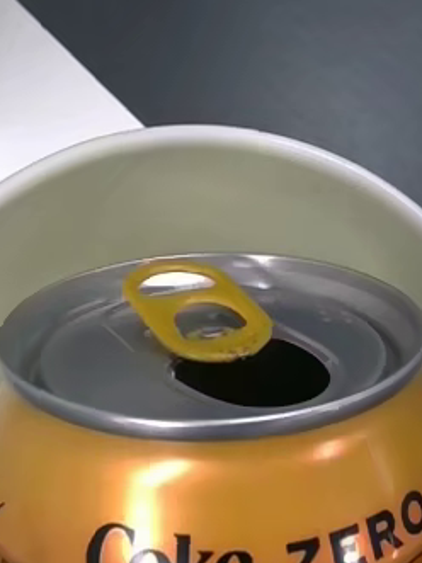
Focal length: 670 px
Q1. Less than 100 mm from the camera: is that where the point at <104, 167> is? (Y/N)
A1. N

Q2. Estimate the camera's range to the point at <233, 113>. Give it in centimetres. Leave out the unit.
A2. 51.9

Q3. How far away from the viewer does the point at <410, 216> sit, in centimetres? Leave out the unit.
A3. 20.6

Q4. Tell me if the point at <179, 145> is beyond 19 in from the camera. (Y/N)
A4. N

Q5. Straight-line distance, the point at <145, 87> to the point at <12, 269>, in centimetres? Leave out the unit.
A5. 31.2

